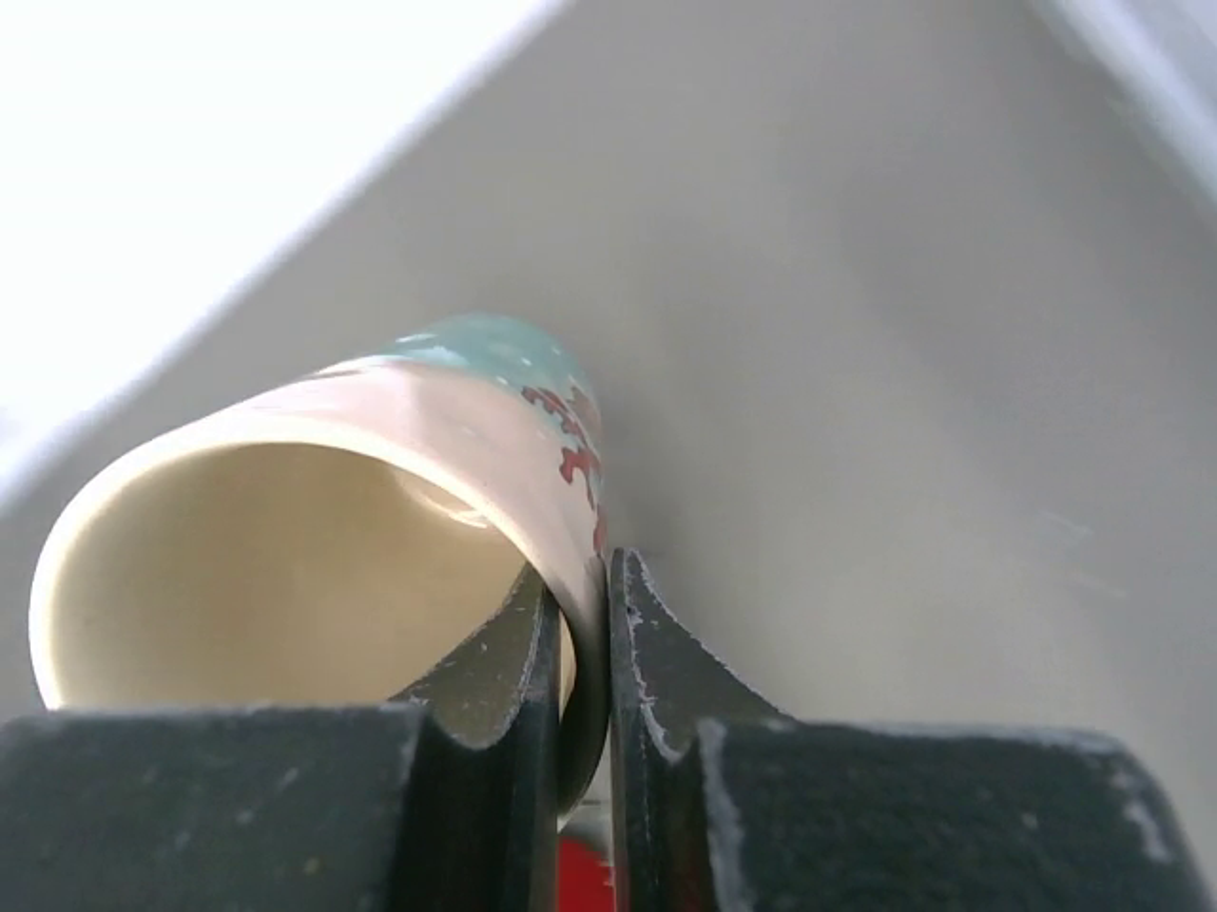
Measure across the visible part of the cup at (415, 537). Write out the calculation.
True span ≈ 8.1 cm
Edge pixels: (95, 478), (603, 572)
Apparent span = sqrt((603 - 95)^2 + (572 - 478)^2) = 517 px
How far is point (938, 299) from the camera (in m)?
0.380
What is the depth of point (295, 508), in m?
0.177
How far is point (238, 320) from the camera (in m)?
0.622
